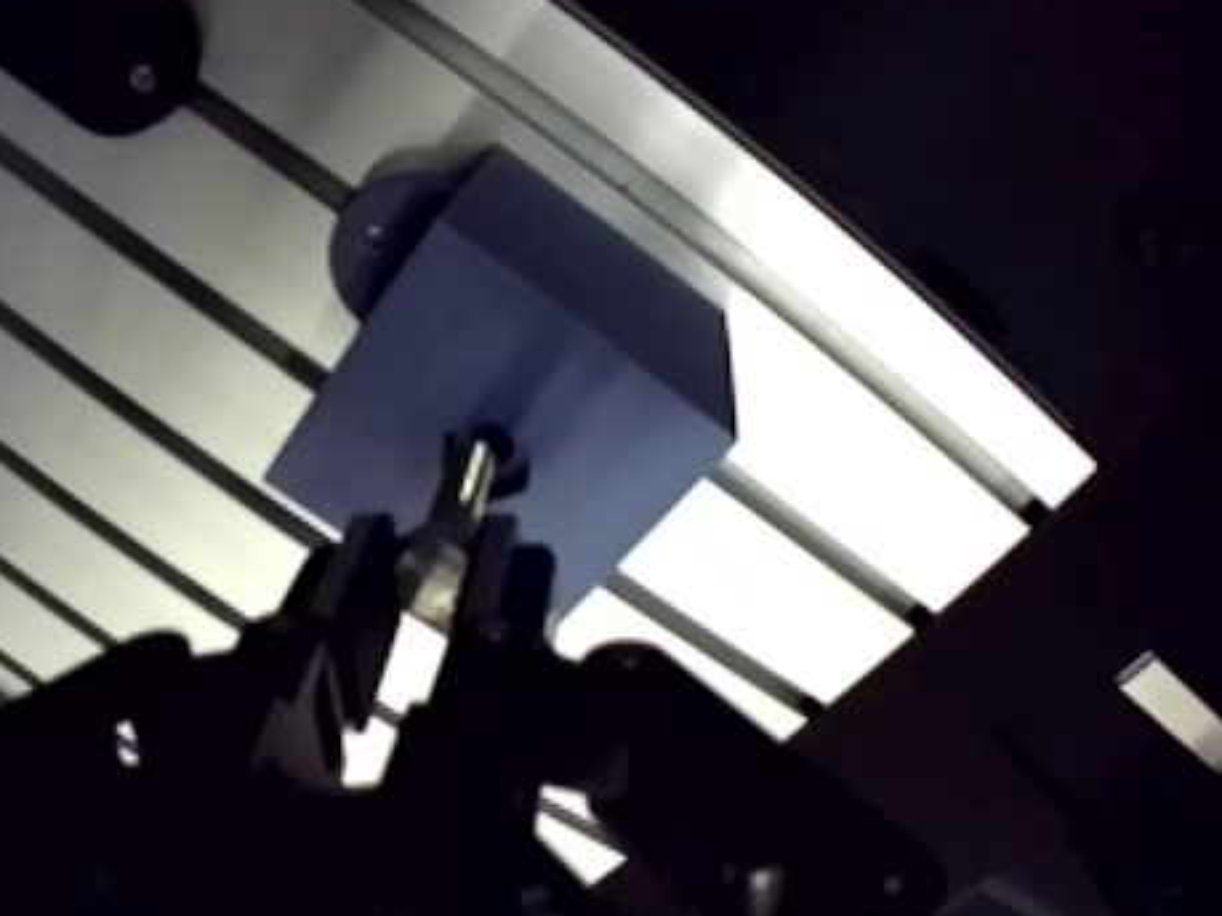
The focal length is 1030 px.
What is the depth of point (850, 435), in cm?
28.1
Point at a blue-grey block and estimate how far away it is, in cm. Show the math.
Pixel: (539, 334)
Edge pixels: (376, 308), (662, 512)
Apparent span = √((662 − 376)² + (512 − 308)²) = 351 px
Real span ≈ 7.2 cm
Depth = focal length × real span / apparent span = 1030 × 7.2 / 351 = 21.1 cm
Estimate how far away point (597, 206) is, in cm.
25.4
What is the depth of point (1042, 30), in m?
1.02
